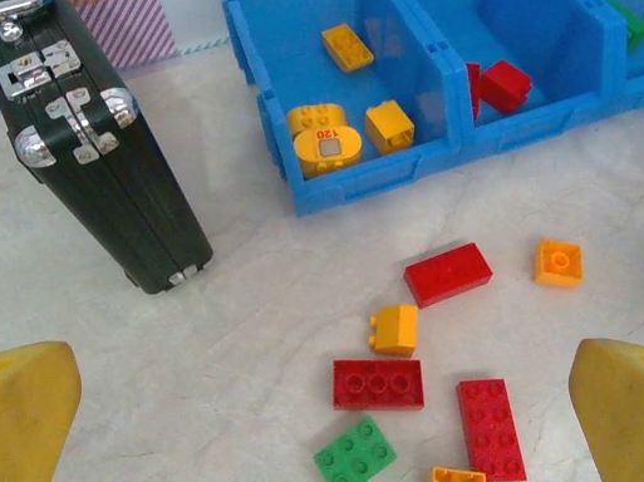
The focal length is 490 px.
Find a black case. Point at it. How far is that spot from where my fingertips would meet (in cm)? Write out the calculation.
Where the fingertips would meet: at (323, 368), depth ≈ 9.3 cm
Black case: at (79, 131), depth ≈ 25.1 cm
Ahead = object depth - fingertip depth = 25.1 - 9.3 = 15.8 cm
Right of the fingertips ≈ -12.3 cm
Down from the fingertips ≈ -6.1 cm
Total distance = √(ahead² + right² + down²) = √(15.8² + (-12.3)² + (-6.1)²) = 20.9 cm
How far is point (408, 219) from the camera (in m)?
0.450
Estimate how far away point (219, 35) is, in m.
0.611
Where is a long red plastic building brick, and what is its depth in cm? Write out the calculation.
Pixel: (492, 441)
Edges: (466, 436), (513, 426)
Size in pixels = √((513 - 466)² + (436 - 426)²) = 48 px
Real size ≈ 3.4 cm
Distance from the camera = focal length × real size / size in pixels = 490 × 3.4 / 48 = 34.7 cm
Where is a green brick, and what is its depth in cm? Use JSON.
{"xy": [360, 453], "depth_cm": 32.9}
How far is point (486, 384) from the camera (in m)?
0.350
